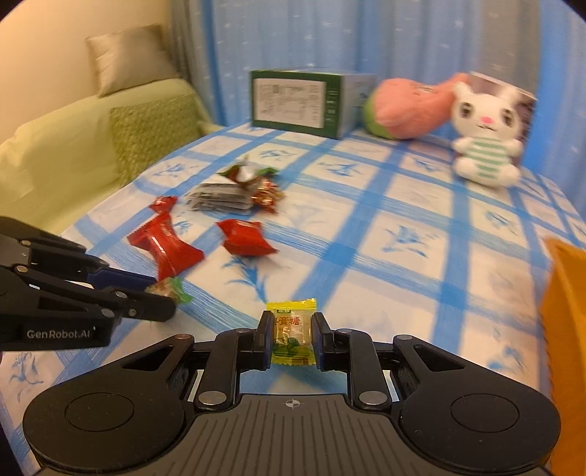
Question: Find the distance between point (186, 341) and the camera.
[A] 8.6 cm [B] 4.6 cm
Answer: [A] 8.6 cm

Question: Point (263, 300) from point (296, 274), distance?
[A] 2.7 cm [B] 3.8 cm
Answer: [B] 3.8 cm

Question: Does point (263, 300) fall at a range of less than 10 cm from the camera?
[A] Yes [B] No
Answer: [B] No

